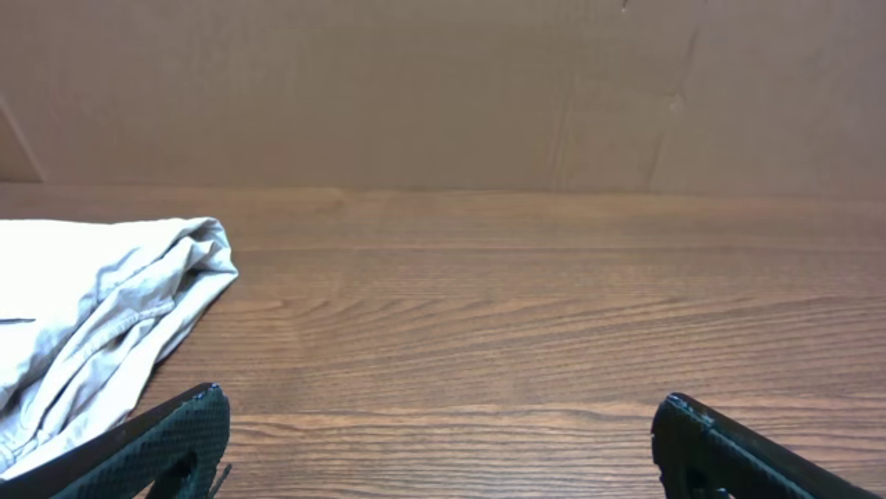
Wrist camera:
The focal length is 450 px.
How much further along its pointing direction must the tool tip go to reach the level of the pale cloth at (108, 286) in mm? 194 millimetres.
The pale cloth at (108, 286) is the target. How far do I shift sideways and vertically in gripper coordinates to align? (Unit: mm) Left: 231 millimetres; down: 85 millimetres.
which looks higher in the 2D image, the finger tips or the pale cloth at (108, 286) The pale cloth at (108, 286).
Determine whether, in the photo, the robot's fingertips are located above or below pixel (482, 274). Below.
